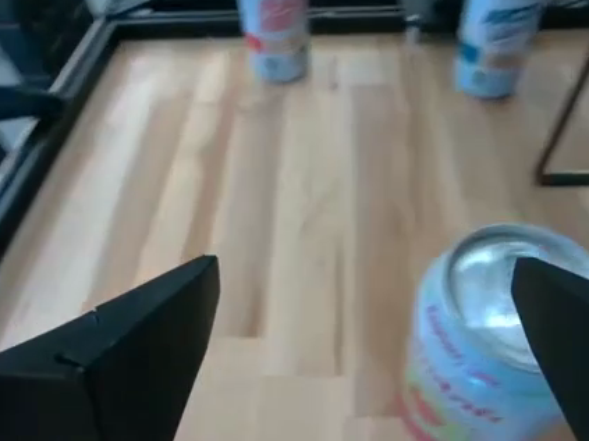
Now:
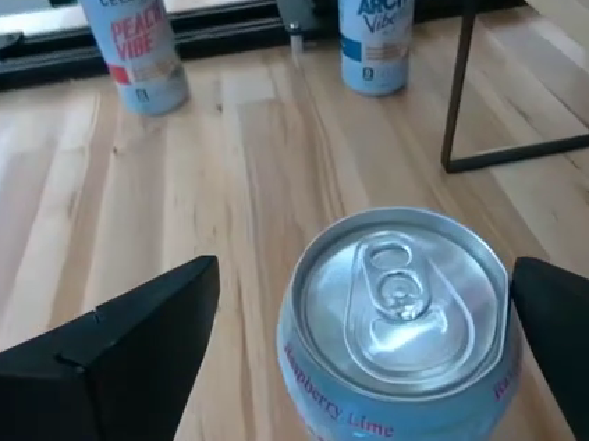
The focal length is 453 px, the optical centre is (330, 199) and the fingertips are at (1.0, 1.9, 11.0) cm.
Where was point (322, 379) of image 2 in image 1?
[458, 336]
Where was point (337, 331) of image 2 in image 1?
[468, 307]
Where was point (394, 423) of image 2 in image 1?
[497, 379]
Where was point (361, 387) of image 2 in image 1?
[481, 348]
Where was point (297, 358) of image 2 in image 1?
[440, 317]
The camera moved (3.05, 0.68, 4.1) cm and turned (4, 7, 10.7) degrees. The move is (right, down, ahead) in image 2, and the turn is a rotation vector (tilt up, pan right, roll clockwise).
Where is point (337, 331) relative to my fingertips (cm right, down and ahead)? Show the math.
In image 1: (468, 307)
Lens distortion: small
With the camera's turn undone = (468, 307) rotated by (-4, -7, -10.7) degrees = (432, 315)
Parallax in x = 432 − 337 = 95 px
Pixels from centre = 432 − 330 = 102 px
Depth = (focal length × move right − pixels from centre × move ahead) ÷ parallax = (453 × 3.05 − 102 × 4.1) ÷ 95 = (1381.65 − 418.2) ÷ 95 = 963.45 ÷ 95 = 10.1 cm
Right of the camera = (x − centre x) × depth ÷ focal length = (337 − 330) × 10.1 ÷ 453 = 0.2 cm
Down from the camera = (y − centre y) × depth ÷ focal length = (331 − 199) × 10.1 ÷ 453 = 2.9 cm
From the fingertips = (right, down, depth) − fingertips = (0.2, 2.9, 10.1) − (1.0, 1.9, 11.0) = (-0.8, 1.0, -0.9) cm
Would closing now pinch that exact spot? yes
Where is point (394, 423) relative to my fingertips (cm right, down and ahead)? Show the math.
In image 1: (497, 379)
Lens distortion: small
With the camera's turn undone = (497, 379) rotated by (-4, -7, -10.7) degrees = (473, 379)
Parallax in x = 473 − 394 = 79 px
Pixels from centre = 473 − 330 = 143 px
Depth = (focal length × move right − pixels from centre × move ahead) ÷ parallax = (453 × 3.05 − 143 × 4.1) ÷ 79 = (1381.65 − 586.3) ÷ 79 = 795.35 ÷ 79 = 10.1 cm
Right of the camera = (x − centre x) × depth ÷ focal length = (394 − 330) × 10.1 ÷ 453 = 1.4 cm
Down from the camera = (y − centre y) × depth ÷ focal length = (423 − 199) × 10.1 ÷ 453 = 5.0 cm
From the fingertips = (right, down, depth) − fingertips = (1.4, 5.0, 10.1) − (1.0, 1.9, 11.0) = (0.4, 3.1, -0.9) cm
Would closing now pinch that exact spot? no
